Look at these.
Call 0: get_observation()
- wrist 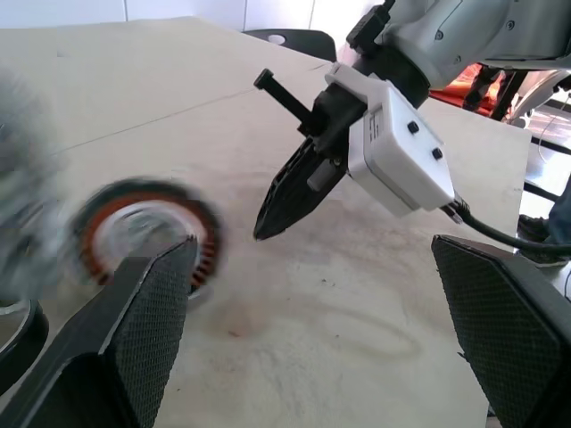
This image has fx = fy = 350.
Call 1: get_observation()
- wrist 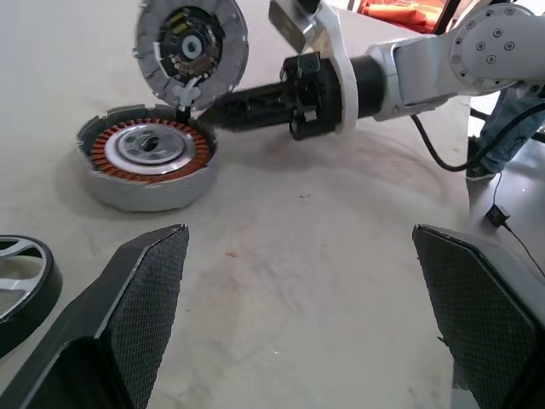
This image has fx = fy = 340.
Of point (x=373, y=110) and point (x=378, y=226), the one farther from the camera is point (x=373, y=110).
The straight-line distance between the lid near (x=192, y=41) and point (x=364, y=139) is 17 centimetres.
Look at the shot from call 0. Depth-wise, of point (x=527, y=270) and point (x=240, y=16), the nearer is point (x=527, y=270).
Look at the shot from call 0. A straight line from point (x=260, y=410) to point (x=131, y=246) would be 10 centimetres long.
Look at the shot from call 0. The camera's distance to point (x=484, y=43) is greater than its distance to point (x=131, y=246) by 3 centimetres.
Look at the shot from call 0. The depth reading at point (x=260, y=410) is 17 centimetres.
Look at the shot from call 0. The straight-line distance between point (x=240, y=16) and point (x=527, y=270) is 100 centimetres.
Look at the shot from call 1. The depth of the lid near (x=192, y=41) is 21 centimetres.
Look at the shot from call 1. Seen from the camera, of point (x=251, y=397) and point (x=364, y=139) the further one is point (x=364, y=139).
